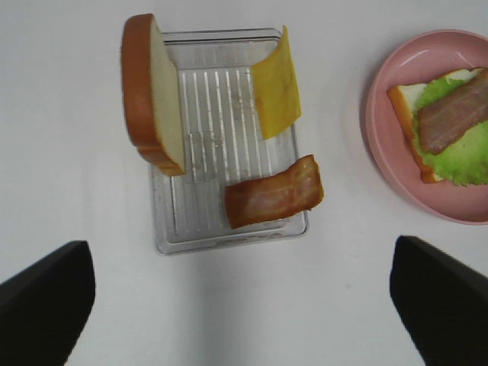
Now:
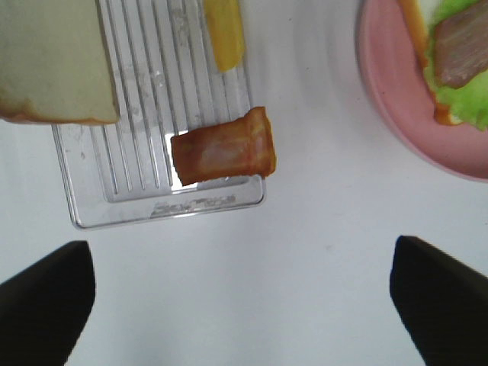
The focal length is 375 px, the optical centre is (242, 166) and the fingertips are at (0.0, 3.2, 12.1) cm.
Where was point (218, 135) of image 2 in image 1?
[262, 186]
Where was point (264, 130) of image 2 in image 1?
[313, 171]
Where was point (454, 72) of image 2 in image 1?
[433, 143]
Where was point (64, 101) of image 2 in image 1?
[170, 145]
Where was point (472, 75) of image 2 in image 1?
[445, 146]
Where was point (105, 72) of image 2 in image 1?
[181, 135]
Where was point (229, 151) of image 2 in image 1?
[271, 199]
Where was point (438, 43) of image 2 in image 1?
[421, 122]
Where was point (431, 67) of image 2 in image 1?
[418, 139]
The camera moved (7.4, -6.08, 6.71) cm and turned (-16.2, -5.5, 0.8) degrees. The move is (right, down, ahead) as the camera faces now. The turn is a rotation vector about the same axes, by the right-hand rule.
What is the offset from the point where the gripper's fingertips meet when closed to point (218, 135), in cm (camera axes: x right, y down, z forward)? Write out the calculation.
Match in image 1: (262, 186)
Lens distortion: small
Without the rotation = (262, 186) rotated by (16.2, 5.5, -0.8) degrees = (299, 77)
Parallax in x = 299 - 218 = 81 px
Pixels from centre = 299 - 242 = 57 px
Depth = (focal length * move right - pixels from centre * move ahead) / parallax = (375 * 7.4 - 57 * 6.71) / 81 = (2775 - 382.47) / 81 = 2392.53 / 81 = 29.5 cm
Right of the camera = (x - centre x) * depth / focal length = (218 - 242) * 29.5 / 375 = -1.9 cm
Down from the camera = (y - centre y) * depth / focal length = (135 - 166) * 29.5 / 375 = -2.4 cm
Offset = (right, down, depth) - fingertips = (-1.9, -2.4, 29.5) - (0.0, 3.2, 12.1) = (-1.9, -5.6, 17.4) cm
If I closed now, would that point be between the fingertips? no
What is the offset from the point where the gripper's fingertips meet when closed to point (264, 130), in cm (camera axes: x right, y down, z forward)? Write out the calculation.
Match in image 1: (313, 171)
Lens distortion: small
Without the rotation = (313, 171) rotated by (16.2, 5.5, -0.8) degrees = (354, 60)
Parallax in x = 354 - 264 = 90 px
Pixels from centre = 354 - 242 = 112 px
Depth = (focal length * move right - pixels from centre * move ahead) / parallax = (375 * 7.4 - 112 * 6.71) / 90 = (2775 - 751.52) / 90 = 2023.48 / 90 = 22.5 cm
Right of the camera = (x - centre x) * depth / focal length = (264 - 242) * 22.5 / 375 = 1.3 cm
Down from the camera = (y - centre y) * depth / focal length = (130 - 166) * 22.5 / 375 = -2.2 cm
Offset = (right, down, depth) - fingertips = (1.3, -2.2, 22.5) - (0.0, 3.2, 12.1) = (1.3, -5.4, 10.4) cm
If I closed now, would that point be between the fingertips? no
